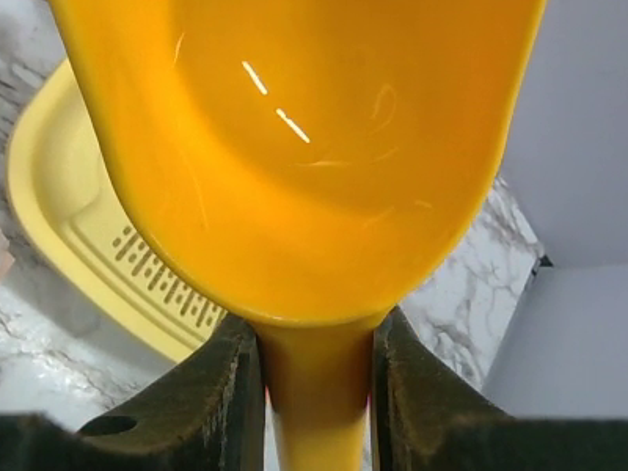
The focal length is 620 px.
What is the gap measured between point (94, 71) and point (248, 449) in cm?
6.0

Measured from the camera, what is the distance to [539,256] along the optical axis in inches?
33.74

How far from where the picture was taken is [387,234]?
101 millimetres

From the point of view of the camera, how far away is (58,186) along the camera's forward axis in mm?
332

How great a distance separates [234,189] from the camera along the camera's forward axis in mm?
99

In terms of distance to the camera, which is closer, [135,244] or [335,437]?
[335,437]

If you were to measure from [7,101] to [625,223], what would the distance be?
0.696 m

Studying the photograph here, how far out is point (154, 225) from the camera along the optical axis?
0.092m

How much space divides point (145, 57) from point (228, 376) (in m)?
0.046

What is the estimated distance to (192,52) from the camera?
88mm

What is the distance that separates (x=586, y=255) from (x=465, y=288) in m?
0.229

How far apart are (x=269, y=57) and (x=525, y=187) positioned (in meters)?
0.775

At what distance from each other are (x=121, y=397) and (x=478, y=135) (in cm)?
41.6

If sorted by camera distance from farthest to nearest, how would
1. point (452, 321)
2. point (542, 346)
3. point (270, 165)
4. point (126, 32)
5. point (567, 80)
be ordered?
1. point (542, 346)
2. point (452, 321)
3. point (567, 80)
4. point (270, 165)
5. point (126, 32)

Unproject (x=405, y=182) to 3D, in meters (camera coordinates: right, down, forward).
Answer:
(0.015, -0.008, 0.098)

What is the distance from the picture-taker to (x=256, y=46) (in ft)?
0.297

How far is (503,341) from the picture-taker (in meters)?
0.815

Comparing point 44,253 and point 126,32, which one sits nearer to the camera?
point 126,32

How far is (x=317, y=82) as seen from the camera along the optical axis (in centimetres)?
9.4

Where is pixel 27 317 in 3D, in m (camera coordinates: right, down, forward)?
(-0.186, 0.053, 0.412)

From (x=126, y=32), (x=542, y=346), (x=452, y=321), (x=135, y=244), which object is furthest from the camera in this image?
(x=542, y=346)

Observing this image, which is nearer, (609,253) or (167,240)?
(167,240)

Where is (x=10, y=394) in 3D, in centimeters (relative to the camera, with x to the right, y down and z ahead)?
(-19.3, 10.1, 40.3)
